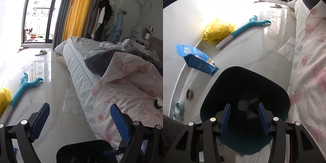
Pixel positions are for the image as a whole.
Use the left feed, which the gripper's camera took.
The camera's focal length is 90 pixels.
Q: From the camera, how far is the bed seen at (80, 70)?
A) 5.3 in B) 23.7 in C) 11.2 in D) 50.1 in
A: B
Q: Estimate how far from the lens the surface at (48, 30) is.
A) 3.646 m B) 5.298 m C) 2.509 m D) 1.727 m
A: D
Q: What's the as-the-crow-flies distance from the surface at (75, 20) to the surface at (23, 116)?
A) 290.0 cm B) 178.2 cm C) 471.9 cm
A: B
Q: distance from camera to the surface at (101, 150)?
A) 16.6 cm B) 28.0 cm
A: B
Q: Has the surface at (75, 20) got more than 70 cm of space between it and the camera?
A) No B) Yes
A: B
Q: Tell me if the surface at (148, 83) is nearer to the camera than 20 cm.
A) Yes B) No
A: B
